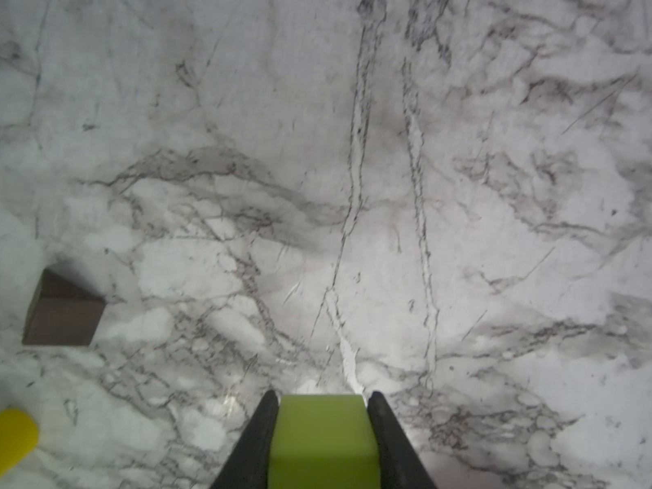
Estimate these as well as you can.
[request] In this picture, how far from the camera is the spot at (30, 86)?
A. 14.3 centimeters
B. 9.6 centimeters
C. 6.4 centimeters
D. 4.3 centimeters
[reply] A
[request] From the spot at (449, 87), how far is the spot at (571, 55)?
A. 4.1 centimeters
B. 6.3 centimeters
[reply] B
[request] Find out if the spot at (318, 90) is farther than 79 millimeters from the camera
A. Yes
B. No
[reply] A
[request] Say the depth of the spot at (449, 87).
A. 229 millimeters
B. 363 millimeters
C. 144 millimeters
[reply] C
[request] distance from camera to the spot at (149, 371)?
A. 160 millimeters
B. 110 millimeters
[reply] A
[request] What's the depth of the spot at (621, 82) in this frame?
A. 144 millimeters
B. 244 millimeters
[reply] A
